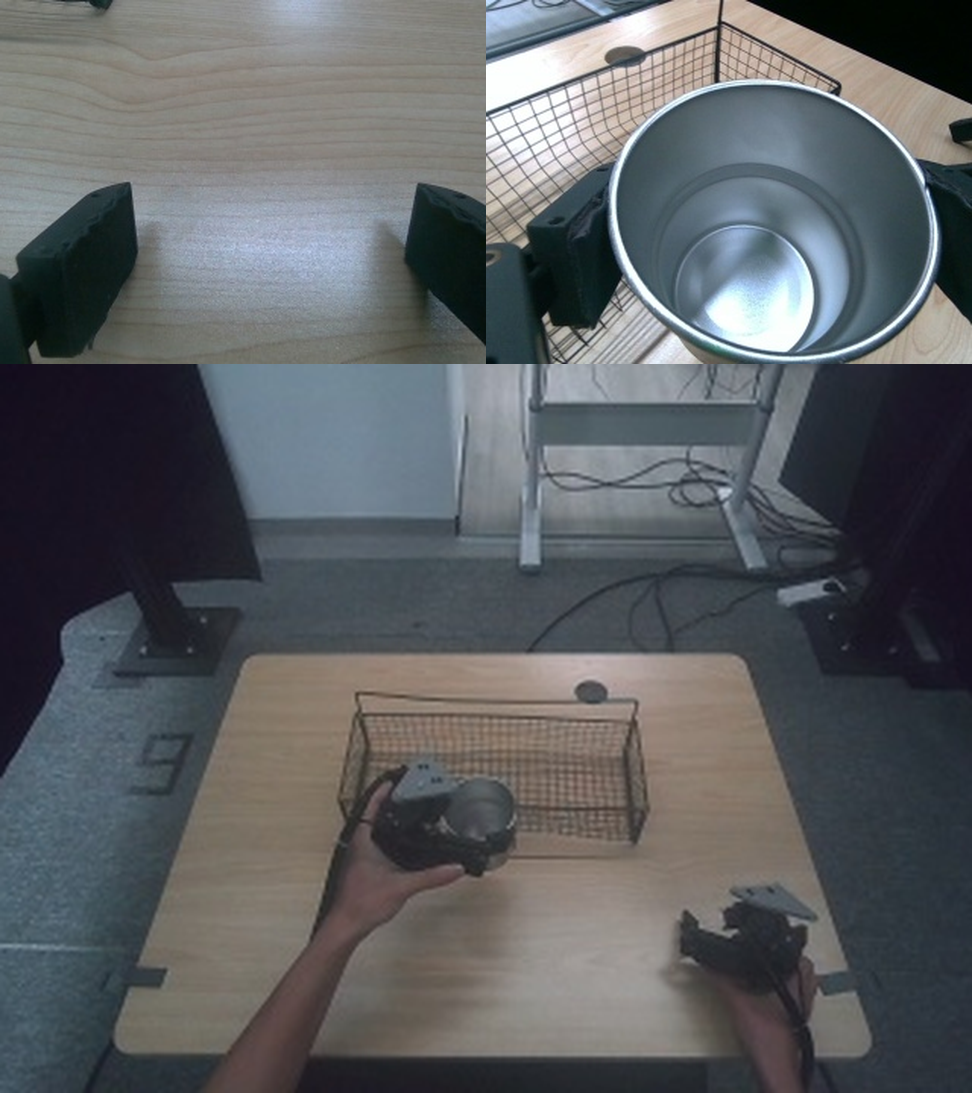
### distance camera the steel cup at (773, 220)
[cm] No need to be exact.
About 13 cm.

### Measure the steel cup at (773, 220) to the point at (559, 256), straight line. [cm] No need to be exact.
About 8 cm.

### Looking at this photo, what's the depth of the point at (790, 229) (cm)? No need to be exact.
About 12 cm.

### Give me the range from the camera to the point at (559, 256). [cm] No need to be exact.
About 7 cm.

